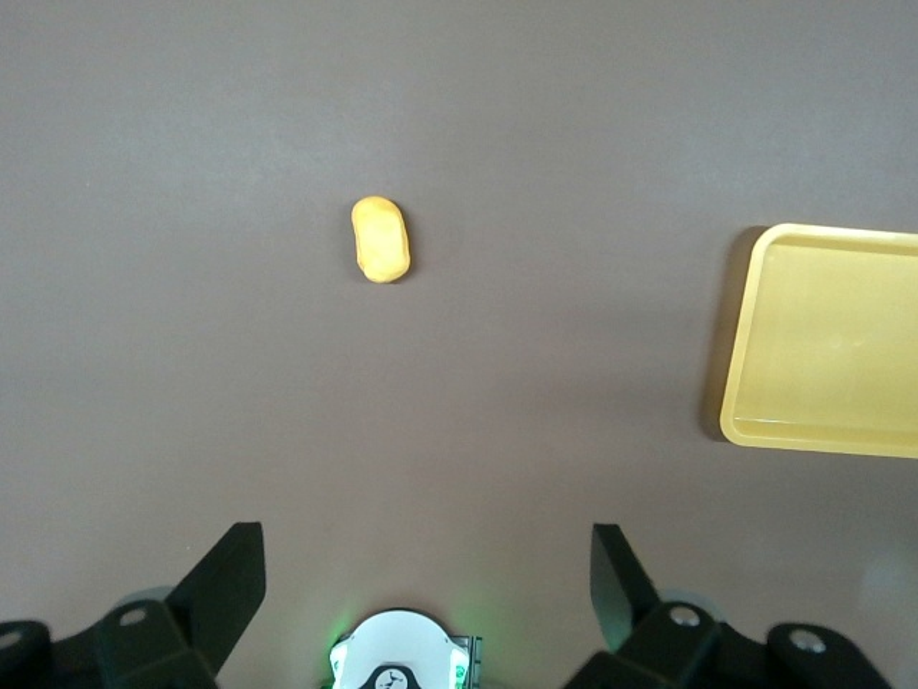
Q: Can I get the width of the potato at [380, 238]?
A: 57 mm
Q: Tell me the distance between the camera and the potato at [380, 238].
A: 590 mm
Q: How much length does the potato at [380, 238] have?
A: 95 mm
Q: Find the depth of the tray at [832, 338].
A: 661 mm
